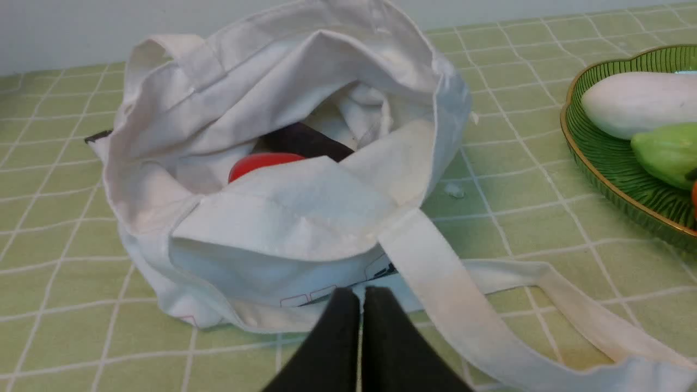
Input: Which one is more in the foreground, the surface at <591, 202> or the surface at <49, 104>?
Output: The surface at <591, 202>
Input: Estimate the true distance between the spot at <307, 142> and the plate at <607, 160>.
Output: ~21.9 centimetres
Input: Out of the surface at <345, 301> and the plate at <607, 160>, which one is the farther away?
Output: The plate at <607, 160>
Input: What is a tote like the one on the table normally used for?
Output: Carrying items.
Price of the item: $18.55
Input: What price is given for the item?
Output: The price given is $18.55.
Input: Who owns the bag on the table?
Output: Can't tell from the photo.
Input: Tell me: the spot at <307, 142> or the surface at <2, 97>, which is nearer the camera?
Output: The spot at <307, 142>
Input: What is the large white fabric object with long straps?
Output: A cloth tote bag.
